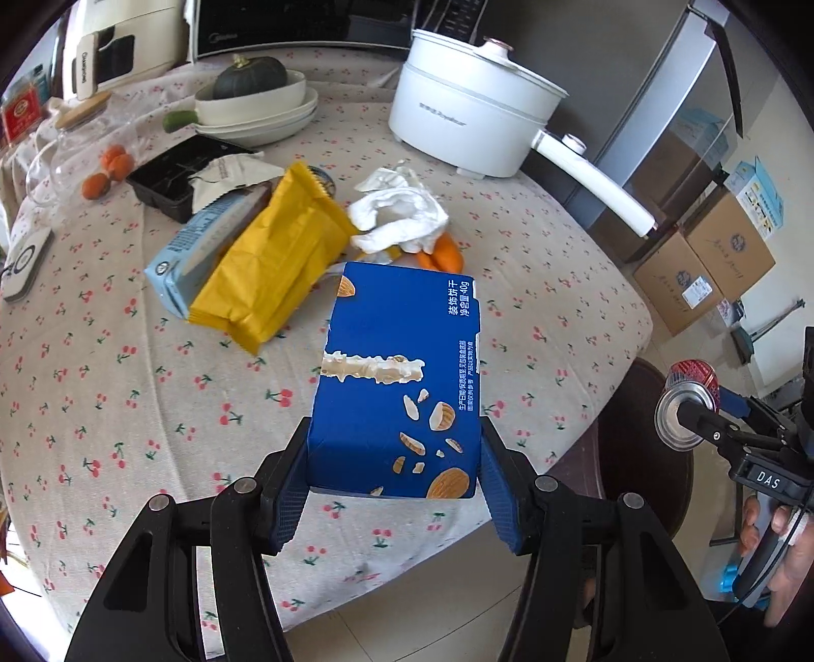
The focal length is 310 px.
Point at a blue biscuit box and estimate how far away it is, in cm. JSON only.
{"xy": [397, 377], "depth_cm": 10.8}
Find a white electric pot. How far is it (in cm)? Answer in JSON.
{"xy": [473, 107], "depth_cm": 28.7}
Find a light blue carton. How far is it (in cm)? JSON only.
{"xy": [194, 255], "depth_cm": 16.4}
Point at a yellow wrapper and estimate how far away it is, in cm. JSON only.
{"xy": [275, 260], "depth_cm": 17.7}
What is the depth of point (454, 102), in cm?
28.8
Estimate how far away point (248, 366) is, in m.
0.189
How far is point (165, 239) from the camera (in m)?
0.214
